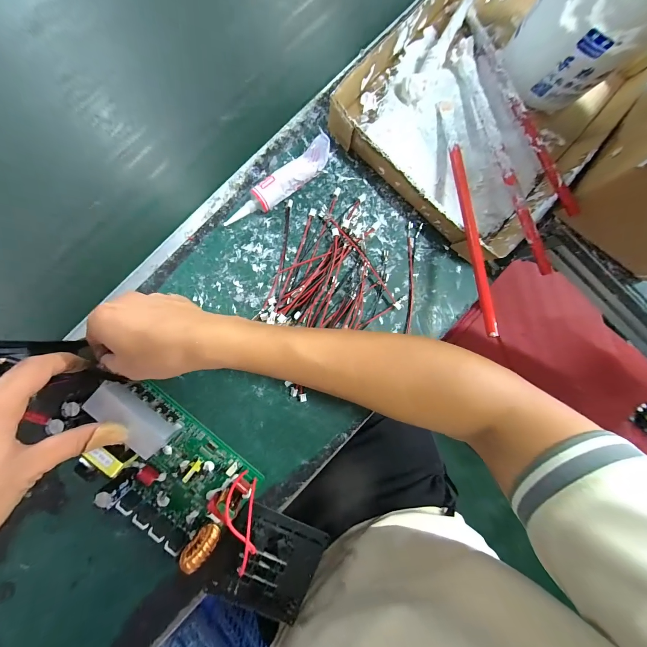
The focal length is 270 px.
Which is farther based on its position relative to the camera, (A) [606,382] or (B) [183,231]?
(A) [606,382]

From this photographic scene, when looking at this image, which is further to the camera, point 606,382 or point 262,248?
point 606,382

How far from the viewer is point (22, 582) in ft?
0.920

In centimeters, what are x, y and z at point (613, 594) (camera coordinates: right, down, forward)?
(14.6, 13.6, 13.8)

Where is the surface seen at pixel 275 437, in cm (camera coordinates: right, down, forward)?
(-5.1, 12.3, 29.5)

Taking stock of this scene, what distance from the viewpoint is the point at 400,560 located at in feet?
0.993

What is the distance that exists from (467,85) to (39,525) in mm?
652

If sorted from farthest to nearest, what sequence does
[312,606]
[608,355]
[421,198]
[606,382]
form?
[606,382] → [608,355] → [312,606] → [421,198]

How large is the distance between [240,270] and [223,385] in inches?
4.86

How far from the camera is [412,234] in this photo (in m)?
0.306

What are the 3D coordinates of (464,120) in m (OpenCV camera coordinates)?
(0.161, -0.231, 0.312)

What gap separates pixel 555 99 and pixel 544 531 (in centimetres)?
42.2

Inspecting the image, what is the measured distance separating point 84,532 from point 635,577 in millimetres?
438

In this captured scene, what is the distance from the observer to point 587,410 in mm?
1025

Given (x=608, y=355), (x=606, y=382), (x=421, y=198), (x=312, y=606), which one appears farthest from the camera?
(x=606, y=382)

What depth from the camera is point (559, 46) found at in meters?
0.266

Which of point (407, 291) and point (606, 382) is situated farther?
point (606, 382)

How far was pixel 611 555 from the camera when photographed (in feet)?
0.458

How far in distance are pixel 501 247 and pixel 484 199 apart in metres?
0.064

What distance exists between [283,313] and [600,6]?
0.381 meters

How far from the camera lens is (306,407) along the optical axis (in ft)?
0.978

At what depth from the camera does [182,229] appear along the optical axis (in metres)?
0.292

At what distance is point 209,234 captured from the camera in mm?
291
